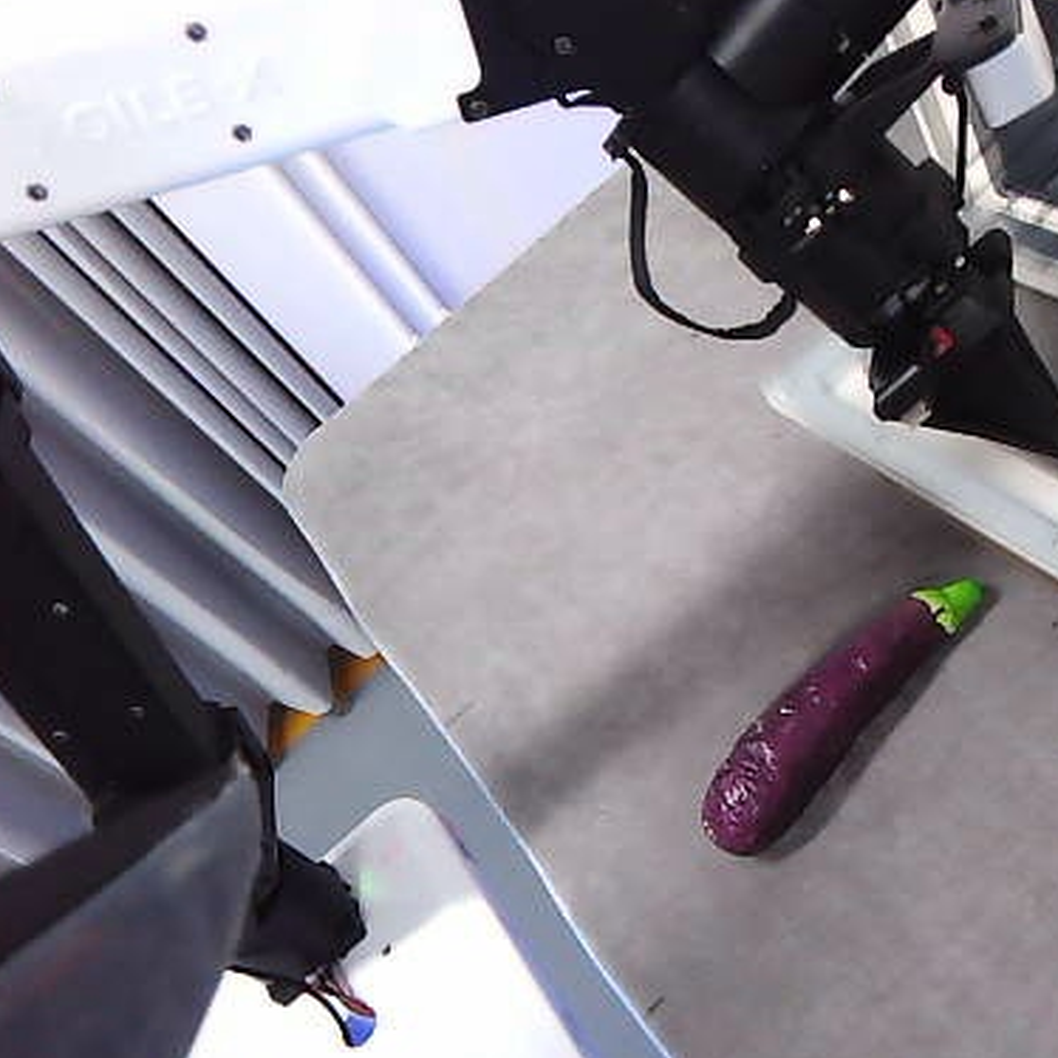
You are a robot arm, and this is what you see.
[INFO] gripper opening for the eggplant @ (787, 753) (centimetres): 3
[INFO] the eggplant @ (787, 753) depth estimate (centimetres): 55
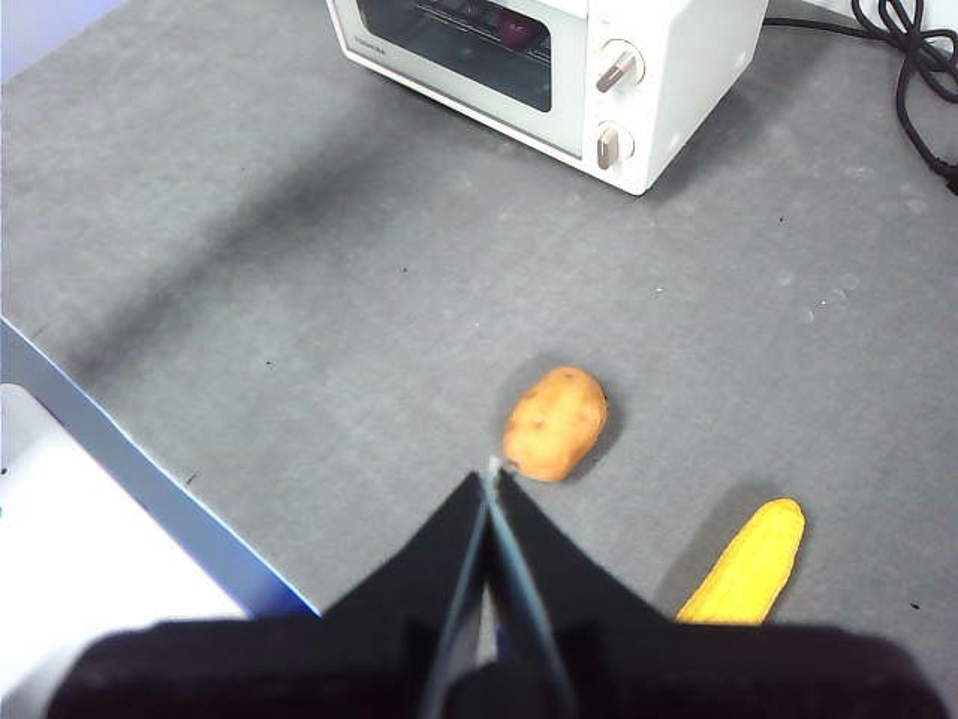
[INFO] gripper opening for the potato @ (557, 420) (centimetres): 6
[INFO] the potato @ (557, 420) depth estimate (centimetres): 47
